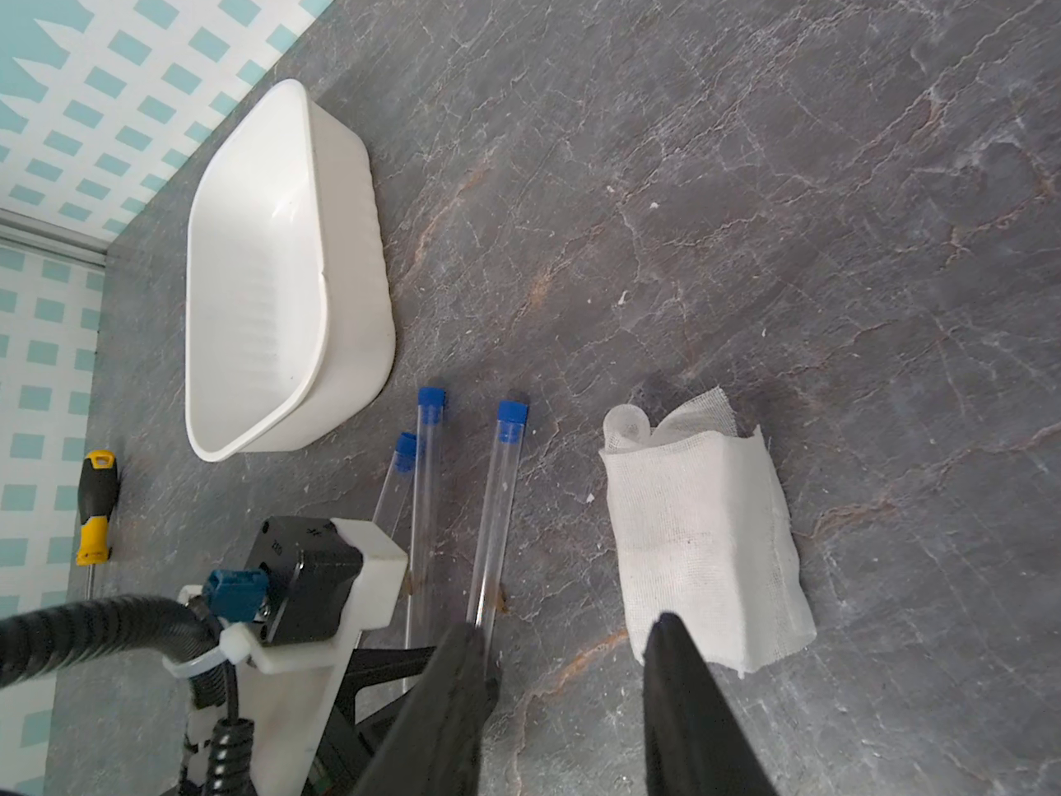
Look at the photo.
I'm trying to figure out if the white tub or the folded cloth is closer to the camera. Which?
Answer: folded cloth
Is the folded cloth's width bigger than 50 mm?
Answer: yes
